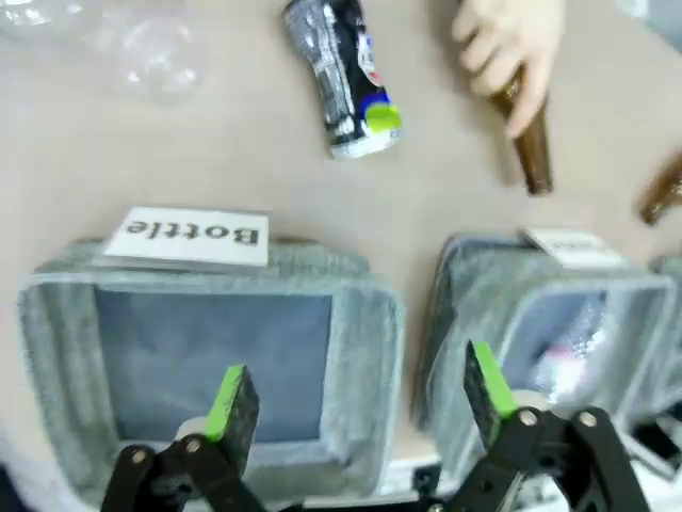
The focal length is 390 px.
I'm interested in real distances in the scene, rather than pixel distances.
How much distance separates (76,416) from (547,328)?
1.629 feet

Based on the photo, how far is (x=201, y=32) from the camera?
25.7 cm

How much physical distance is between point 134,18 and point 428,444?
519 mm

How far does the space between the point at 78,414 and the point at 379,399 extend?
26.9 cm

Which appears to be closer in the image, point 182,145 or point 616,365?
point 182,145

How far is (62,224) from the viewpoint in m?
0.27

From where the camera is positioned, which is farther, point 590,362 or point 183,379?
point 590,362

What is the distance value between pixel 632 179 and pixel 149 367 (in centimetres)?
59.5

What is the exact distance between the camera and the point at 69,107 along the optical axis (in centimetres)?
24.3

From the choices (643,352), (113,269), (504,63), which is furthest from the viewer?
(643,352)

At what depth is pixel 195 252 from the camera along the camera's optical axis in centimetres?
23.6

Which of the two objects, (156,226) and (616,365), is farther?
(616,365)

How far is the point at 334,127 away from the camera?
0.27m

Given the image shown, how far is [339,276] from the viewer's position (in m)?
0.25

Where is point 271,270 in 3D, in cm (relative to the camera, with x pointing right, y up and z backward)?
(-4.4, -0.5, -24.0)

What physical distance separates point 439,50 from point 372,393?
30.7cm

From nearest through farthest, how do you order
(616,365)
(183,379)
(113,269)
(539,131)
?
(113,269) < (539,131) < (183,379) < (616,365)

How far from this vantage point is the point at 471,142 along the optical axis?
13.08 inches

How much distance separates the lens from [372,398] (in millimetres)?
320

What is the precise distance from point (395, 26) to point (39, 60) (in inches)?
12.33

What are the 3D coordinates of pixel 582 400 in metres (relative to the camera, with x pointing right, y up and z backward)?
(0.331, -0.191, -0.437)

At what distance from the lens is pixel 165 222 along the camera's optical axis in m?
0.26

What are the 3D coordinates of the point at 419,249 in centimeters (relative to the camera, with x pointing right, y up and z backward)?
(7.0, 1.2, -34.6)
